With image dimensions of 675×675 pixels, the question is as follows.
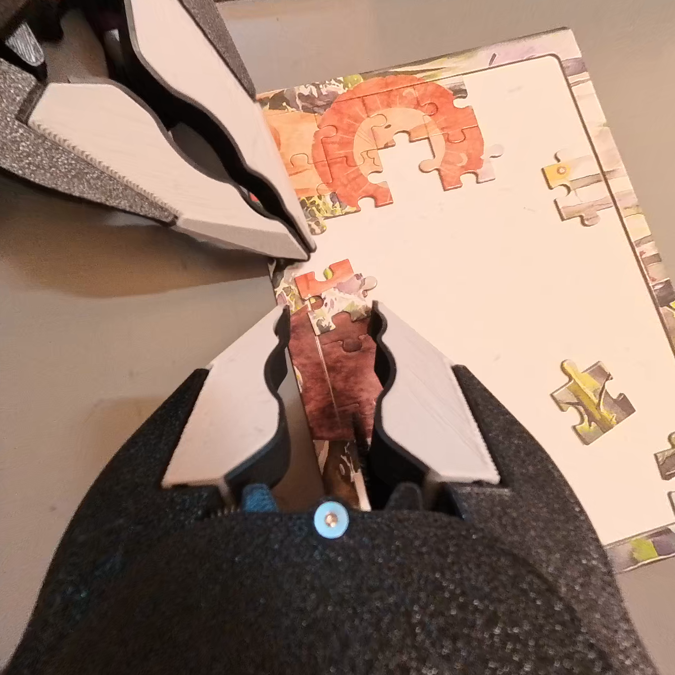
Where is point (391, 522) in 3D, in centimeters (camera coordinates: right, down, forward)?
(0.9, 3.2, 5.1)

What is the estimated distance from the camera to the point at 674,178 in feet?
0.566

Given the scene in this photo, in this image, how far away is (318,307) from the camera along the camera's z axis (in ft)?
0.521

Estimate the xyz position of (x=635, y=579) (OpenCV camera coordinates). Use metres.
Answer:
(0.150, 0.122, 0.148)

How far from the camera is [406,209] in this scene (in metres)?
0.167

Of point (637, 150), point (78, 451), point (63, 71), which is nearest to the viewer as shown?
point (63, 71)

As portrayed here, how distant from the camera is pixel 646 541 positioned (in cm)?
15.1

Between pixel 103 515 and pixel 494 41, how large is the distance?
0.288 metres

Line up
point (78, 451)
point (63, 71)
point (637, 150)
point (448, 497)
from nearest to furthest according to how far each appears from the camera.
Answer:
point (448, 497) → point (63, 71) → point (78, 451) → point (637, 150)

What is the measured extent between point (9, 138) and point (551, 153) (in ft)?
0.796

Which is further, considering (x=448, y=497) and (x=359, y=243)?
(x=359, y=243)

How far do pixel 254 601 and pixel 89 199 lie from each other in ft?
0.368

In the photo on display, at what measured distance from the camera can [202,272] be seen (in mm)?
158

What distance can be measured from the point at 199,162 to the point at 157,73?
0.051m

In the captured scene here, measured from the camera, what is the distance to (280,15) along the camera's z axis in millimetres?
176

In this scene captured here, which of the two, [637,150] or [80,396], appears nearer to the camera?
[80,396]

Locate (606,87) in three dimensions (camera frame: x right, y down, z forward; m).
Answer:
(0.165, -0.154, 0.177)

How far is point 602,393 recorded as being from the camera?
0.516 ft

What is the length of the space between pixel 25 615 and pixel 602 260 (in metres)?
0.349

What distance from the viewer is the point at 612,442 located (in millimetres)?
155

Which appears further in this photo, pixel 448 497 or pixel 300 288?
pixel 300 288

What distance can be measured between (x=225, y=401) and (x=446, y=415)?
0.060 meters

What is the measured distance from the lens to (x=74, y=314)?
0.154 metres
